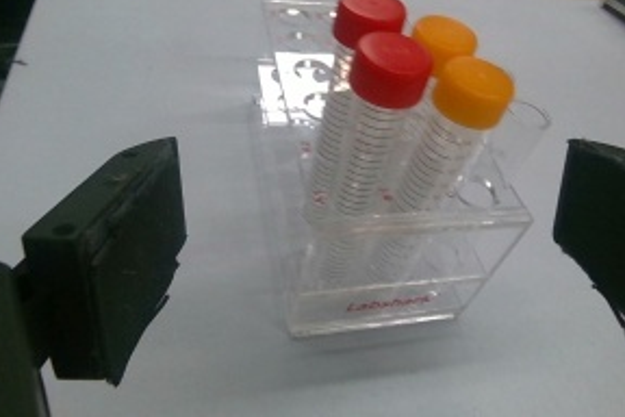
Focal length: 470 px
- true width of the red cap seen at (389, 72) (inches): 0.7
- depth at the red cap seen at (389, 72) (inches): 4.5
